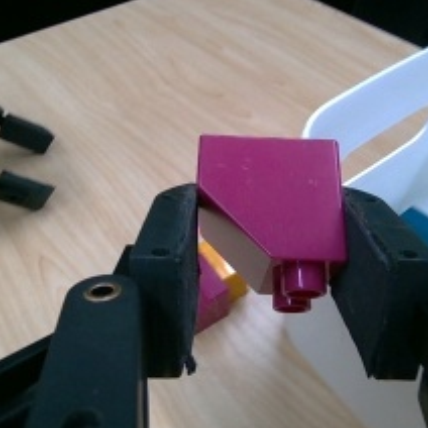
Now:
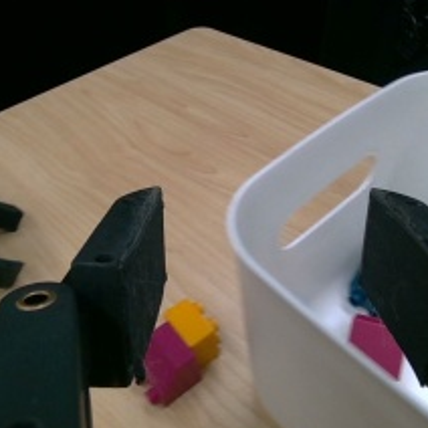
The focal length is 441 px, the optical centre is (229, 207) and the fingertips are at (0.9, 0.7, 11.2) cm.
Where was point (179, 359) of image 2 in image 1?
[211, 290]
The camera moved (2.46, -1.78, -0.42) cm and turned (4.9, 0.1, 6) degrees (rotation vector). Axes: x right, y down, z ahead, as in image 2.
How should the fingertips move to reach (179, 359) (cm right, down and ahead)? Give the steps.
Same point in image 1: (211, 290)
Lens distortion: small
Without the rotation = (211, 290) rotated by (-4.9, -0.1, -6) degrees = (221, 331)
Parallax in x = 221 - 179 = 42 px
Pixels from centre = 221 - 229 = -8 px
Depth = (focal length * move right - pixels from centre * move ahead) / parallax = (441 * 2.46 - (-8) * (-0.42)) / 42 = (1084.86 - 3.36) / 42 = 1081.5 / 42 = 25.8 cm
Right of the camera = (x - centre x) * depth / focal length = (179 - 229) * 25.8 / 441 = -2.9 cm
Down from the camera = (y - centre y) * depth / focal length = (359 - 207) * 25.8 / 441 = 8.9 cm
Offset = (right, down, depth) - fingertips = (-2.9, 8.9, 25.8) - (0.9, 0.7, 11.2) = (-3.8, 8.2, 14.6) cm
Between the fingers? no
